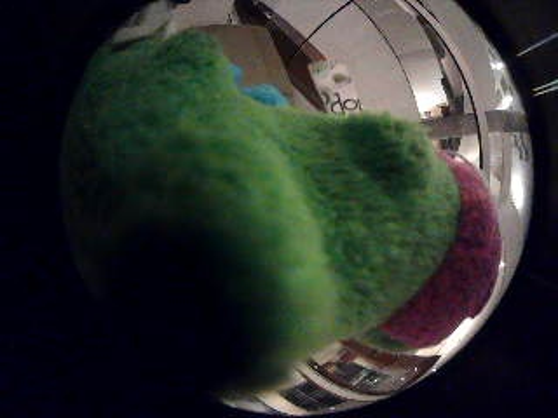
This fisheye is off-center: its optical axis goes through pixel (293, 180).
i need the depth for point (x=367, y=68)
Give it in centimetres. 224 cm.
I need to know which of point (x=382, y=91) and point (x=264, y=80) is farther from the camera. Point (x=382, y=91).
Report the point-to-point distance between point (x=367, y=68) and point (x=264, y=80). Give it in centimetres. 328 cm.
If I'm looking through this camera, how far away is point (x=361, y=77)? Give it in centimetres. 248 cm.
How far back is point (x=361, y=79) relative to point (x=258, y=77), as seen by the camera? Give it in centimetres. 203 cm.
